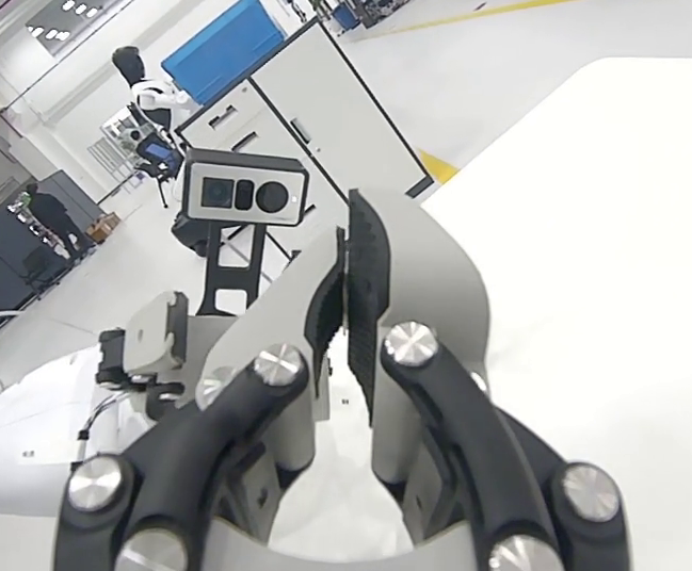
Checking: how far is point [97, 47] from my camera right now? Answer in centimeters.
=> 494.7 centimeters.
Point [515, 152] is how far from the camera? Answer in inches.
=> 19.4 inches.
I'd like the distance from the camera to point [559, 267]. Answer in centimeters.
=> 36.4 centimeters.
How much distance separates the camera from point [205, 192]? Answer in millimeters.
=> 256 millimeters.
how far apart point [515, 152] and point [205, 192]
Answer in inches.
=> 13.6 inches.
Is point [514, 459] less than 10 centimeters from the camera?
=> Yep.
